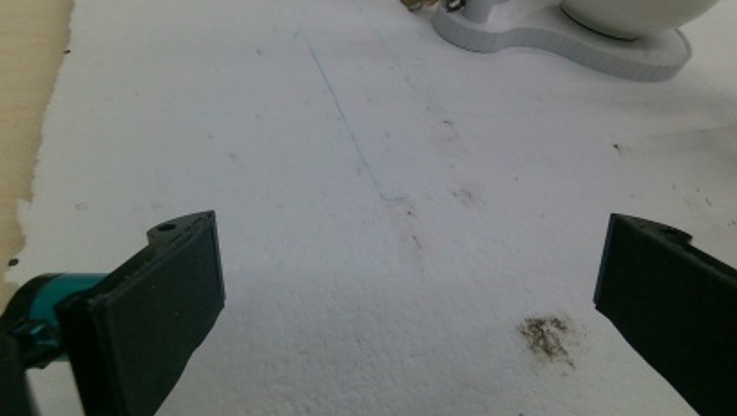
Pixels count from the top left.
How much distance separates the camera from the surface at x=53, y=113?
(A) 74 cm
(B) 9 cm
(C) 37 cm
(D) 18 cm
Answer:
(D)
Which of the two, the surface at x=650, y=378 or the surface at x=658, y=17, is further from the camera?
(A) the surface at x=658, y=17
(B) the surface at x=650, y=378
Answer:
(A)
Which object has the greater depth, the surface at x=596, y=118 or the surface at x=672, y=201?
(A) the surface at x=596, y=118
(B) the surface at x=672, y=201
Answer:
(A)
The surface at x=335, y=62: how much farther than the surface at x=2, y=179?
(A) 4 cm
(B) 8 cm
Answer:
(B)
